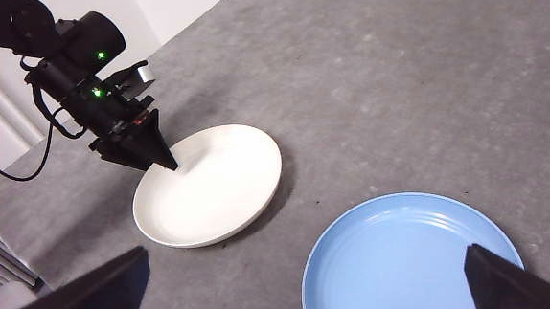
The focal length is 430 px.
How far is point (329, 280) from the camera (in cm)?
42.9
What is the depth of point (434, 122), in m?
0.551
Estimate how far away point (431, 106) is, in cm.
57.2
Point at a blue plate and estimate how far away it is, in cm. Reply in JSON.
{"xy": [404, 291], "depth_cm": 40.7}
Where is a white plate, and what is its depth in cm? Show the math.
Position in the image: (208, 187)
Opposite edges: (153, 240), (266, 133)
Size in pixels = sqrt((266 - 153)^2 + (240 - 133)^2) = 156 px
Real size ≈ 19.7 cm
Depth = focal length * real size / size in pixels = 430 * 19.7 / 156 = 54.3 cm
